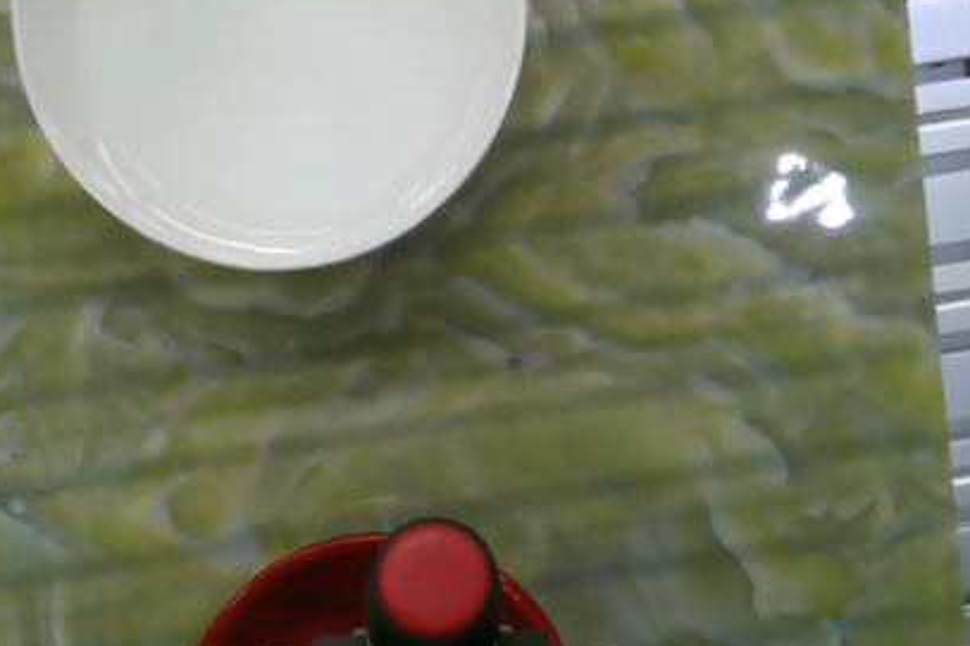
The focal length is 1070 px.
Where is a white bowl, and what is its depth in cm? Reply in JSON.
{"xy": [272, 72], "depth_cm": 44.4}
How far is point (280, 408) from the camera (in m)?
0.480
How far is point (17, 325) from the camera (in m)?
0.475
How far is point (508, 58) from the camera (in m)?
0.392
